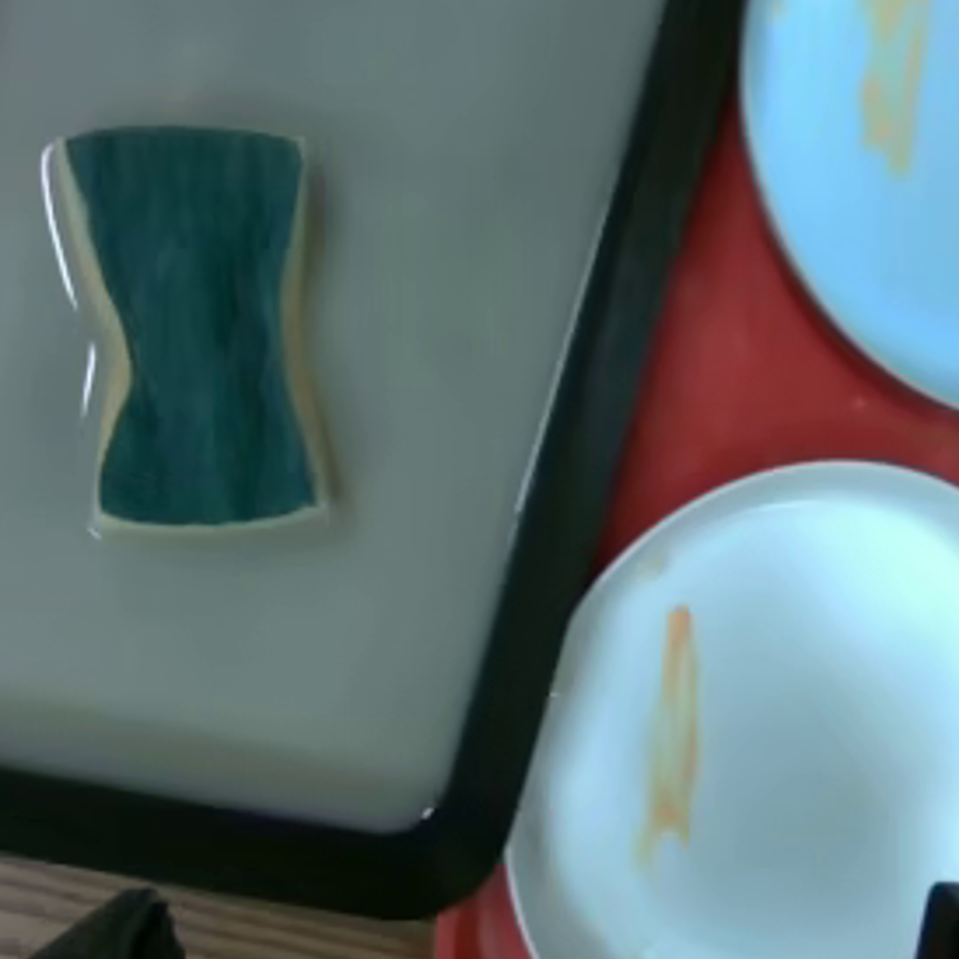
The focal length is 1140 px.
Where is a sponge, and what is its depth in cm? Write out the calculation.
Position in the image: (187, 194)
Endpoints: (174, 128), (201, 526)
Apparent size = sqrt((201 - 174)^2 + (526 - 128)^2) = 399 px
Physical size ≈ 8.7 cm
Distance = focal length * physical size / apparent size = 1140 * 8.7 / 399 = 24.9 cm
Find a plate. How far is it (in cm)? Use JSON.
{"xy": [817, 750], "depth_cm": 33.5}
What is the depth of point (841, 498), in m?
0.32
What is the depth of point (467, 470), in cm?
29.9
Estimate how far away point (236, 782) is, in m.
0.29
